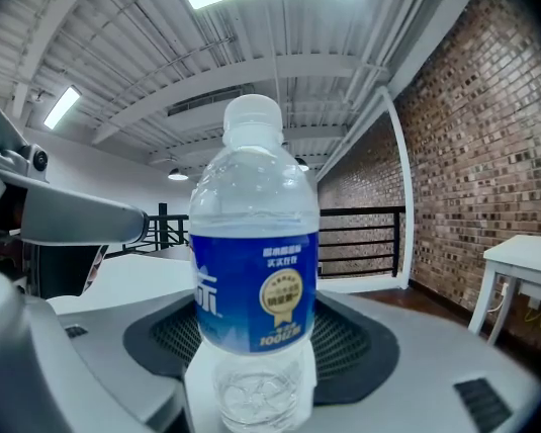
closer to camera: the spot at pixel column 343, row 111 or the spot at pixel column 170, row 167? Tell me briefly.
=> The spot at pixel column 343, row 111, by the look of it.
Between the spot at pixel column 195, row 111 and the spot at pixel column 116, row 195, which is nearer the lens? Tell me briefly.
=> It's the spot at pixel column 195, row 111.
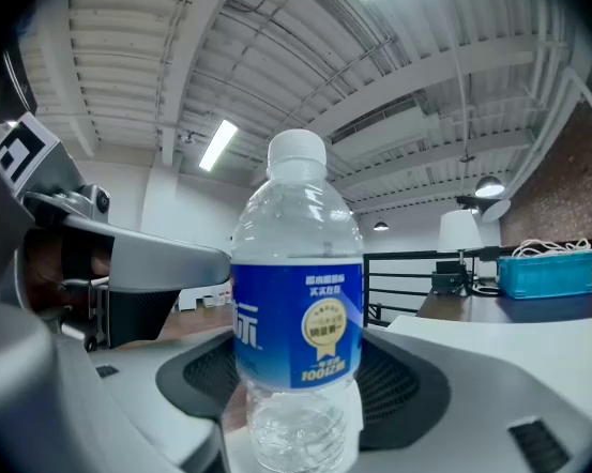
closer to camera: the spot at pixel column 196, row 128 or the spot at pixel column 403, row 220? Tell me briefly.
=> The spot at pixel column 196, row 128, by the look of it.
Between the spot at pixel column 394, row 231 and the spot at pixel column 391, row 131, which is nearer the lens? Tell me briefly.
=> It's the spot at pixel column 391, row 131.
